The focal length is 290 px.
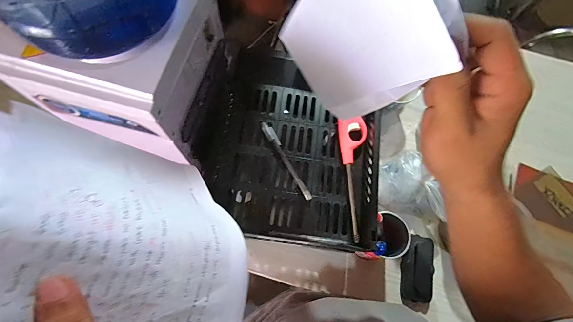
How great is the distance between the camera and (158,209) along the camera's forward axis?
237 mm

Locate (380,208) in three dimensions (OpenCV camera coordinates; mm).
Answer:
(178, 89, 548)

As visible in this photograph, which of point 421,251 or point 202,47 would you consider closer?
point 421,251

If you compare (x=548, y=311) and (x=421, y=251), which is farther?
(x=421, y=251)

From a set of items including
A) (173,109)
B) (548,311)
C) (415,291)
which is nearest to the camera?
(548,311)

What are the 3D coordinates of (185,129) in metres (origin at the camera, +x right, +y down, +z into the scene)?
(-0.217, -0.069, 0.626)

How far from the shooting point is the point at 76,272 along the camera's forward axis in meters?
0.171

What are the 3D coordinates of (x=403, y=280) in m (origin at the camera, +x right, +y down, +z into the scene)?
(0.203, 0.207, 0.505)

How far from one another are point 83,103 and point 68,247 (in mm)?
439

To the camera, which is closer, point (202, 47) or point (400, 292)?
point (400, 292)

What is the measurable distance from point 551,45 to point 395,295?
4.870 feet

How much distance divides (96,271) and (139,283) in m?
0.031

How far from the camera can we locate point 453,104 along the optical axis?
19.4 cm

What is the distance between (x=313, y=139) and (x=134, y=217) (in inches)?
12.40

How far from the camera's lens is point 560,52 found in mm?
1331

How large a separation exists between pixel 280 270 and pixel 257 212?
0.143 meters

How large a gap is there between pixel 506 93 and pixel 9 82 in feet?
2.286

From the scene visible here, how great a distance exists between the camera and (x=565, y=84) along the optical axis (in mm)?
627

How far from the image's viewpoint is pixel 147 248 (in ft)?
0.680

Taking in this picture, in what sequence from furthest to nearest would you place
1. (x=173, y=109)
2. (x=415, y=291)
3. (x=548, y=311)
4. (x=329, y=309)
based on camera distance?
1. (x=173, y=109)
2. (x=415, y=291)
3. (x=329, y=309)
4. (x=548, y=311)

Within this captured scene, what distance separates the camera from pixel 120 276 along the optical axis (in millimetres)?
191

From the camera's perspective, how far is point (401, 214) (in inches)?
21.11

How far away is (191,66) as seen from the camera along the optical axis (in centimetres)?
59.0
